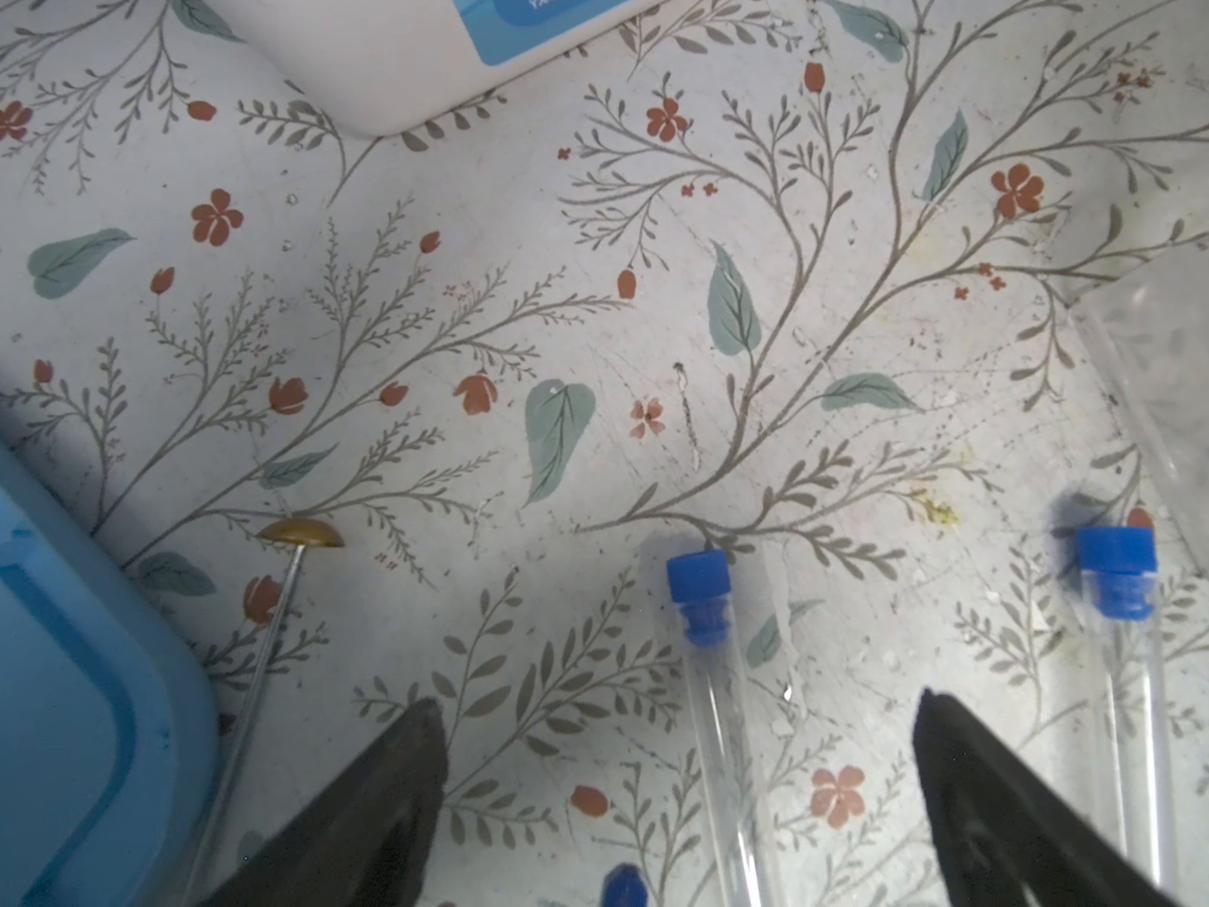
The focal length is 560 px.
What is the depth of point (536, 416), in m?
0.158
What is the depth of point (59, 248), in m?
0.173
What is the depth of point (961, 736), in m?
0.081
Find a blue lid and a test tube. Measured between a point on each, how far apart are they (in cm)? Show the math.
Blue lid: at (699, 573), depth: about 13.7 cm
Test tube: at (1119, 566), depth: about 13.3 cm
Difference across the image: about 10.0 cm
Depth difference = 13.7 - 13.3 = 0.4 cm
Straight-line distance = sqrt(difference across the image^2 + depth difference^2) = sqrt(10.0^2 + 0.4^2) = 10.0 cm
